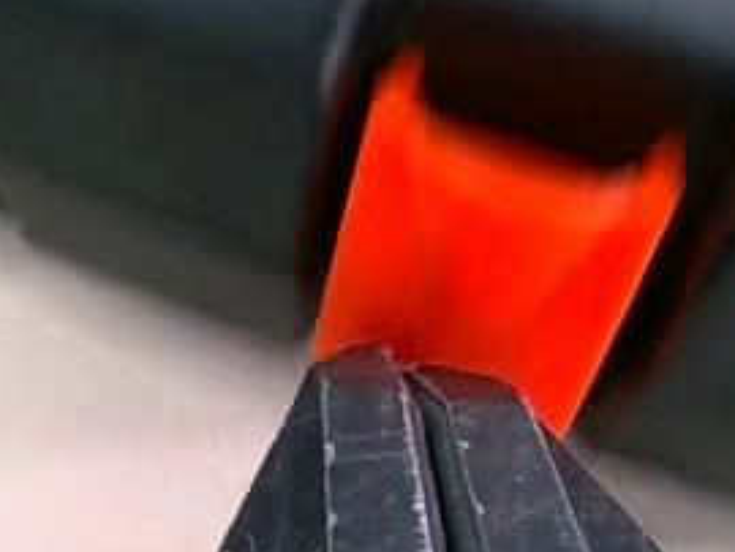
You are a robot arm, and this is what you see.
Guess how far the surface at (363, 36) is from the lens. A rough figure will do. 9 cm
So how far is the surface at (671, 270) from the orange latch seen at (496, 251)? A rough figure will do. 2 cm
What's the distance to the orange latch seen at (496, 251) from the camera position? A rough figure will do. 9 cm
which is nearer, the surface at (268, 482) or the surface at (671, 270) The surface at (268, 482)
